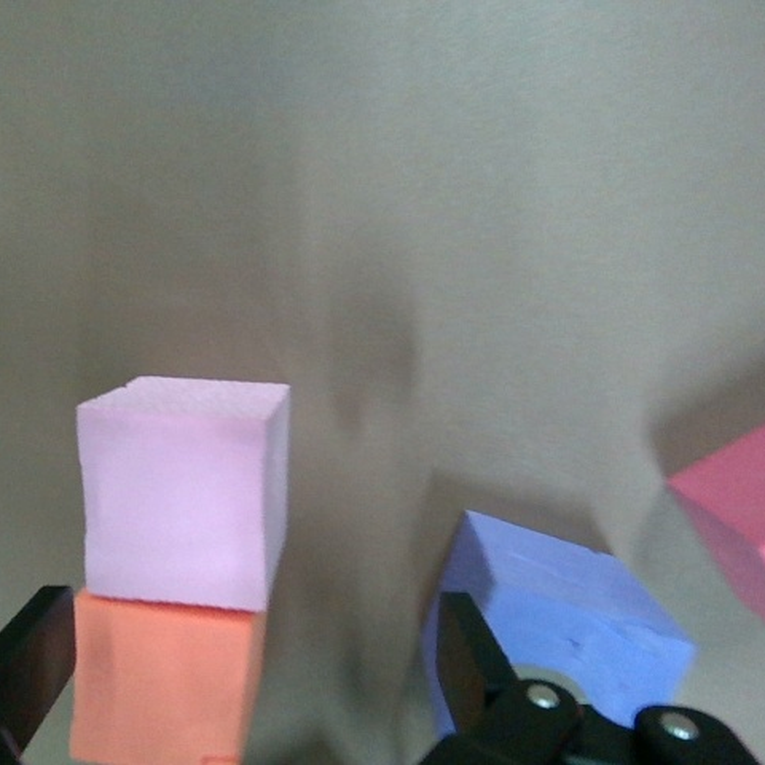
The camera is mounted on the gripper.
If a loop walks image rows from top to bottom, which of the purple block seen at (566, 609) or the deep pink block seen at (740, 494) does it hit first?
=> The deep pink block.
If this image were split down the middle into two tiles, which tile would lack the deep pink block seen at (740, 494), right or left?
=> Left.
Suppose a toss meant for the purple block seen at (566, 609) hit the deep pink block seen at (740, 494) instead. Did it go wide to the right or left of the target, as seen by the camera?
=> Right.
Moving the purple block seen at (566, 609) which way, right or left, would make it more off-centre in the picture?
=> Right.
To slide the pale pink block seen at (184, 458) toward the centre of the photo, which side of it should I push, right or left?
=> Left.
